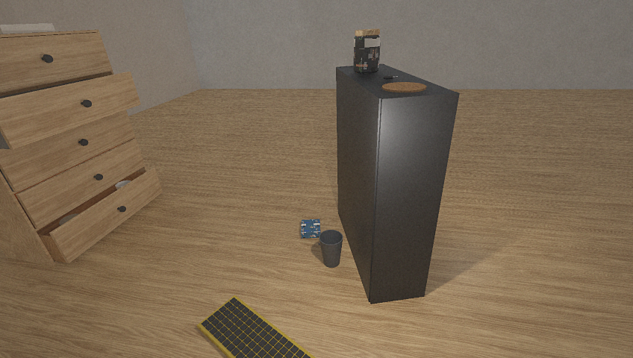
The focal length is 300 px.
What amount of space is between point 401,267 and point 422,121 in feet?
1.35

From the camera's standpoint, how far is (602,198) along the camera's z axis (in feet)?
4.30

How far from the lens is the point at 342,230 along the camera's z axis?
1199 millimetres

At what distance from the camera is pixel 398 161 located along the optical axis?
2.218ft

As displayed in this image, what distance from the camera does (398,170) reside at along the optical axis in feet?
2.25

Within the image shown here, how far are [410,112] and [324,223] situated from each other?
0.71 m

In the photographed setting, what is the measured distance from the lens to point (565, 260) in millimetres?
1001

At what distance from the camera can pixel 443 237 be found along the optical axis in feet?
3.71

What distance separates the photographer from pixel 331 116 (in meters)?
2.58

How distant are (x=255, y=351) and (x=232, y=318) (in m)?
0.13

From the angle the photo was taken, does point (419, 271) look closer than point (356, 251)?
Yes

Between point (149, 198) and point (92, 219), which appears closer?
point (92, 219)

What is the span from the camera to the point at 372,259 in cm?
80.7

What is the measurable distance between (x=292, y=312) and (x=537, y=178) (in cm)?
137.0

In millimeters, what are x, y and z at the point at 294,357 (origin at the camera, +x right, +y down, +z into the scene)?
(-54, 436, 738)

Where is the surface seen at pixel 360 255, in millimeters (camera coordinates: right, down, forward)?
(137, 236, 933)

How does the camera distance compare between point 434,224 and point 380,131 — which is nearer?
point 380,131
